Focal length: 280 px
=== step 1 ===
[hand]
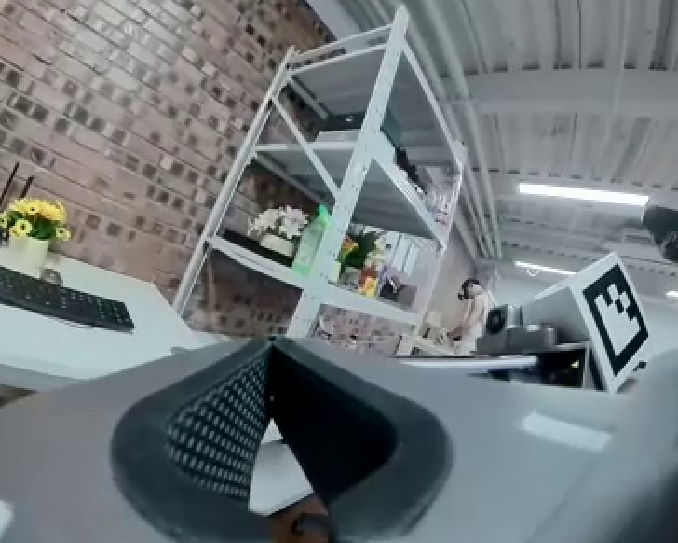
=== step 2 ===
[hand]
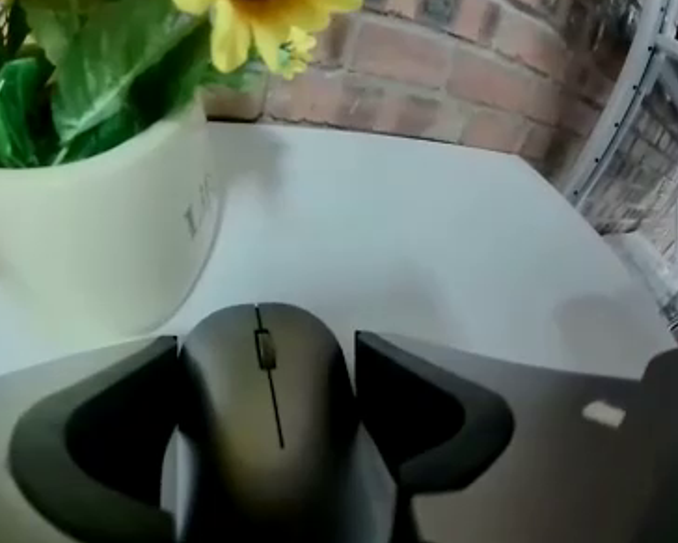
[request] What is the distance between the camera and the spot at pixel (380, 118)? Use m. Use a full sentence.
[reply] The photo places the spot at pixel (380, 118) at a depth of 0.28 m.
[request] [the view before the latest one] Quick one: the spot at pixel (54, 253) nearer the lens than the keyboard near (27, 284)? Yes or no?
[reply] no
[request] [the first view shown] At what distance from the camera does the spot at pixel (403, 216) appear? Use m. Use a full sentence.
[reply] Measured from the camera, the spot at pixel (403, 216) is 1.26 m away.
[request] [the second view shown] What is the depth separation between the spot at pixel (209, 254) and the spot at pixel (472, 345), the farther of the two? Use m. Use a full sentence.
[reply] The spot at pixel (472, 345) sits deeper in the scene than the spot at pixel (209, 254), by 0.02 m.
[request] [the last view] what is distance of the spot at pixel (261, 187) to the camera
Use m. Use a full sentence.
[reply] The photo places the spot at pixel (261, 187) at a depth of 0.18 m.
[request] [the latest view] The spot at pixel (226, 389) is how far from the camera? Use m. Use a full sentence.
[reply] The depth of the spot at pixel (226, 389) is 0.08 m.
